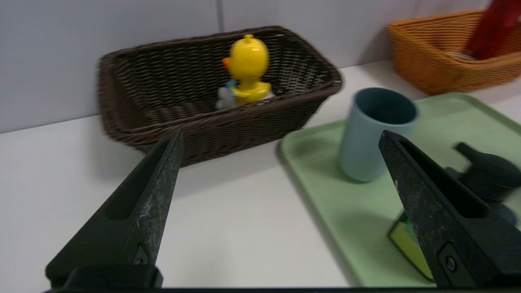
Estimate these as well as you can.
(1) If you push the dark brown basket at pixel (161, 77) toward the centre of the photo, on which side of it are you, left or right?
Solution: left
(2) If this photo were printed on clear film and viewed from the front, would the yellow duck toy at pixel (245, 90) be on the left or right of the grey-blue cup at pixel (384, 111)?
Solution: left
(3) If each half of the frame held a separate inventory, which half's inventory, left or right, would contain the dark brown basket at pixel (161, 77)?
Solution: left
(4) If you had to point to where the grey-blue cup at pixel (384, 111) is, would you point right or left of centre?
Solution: right
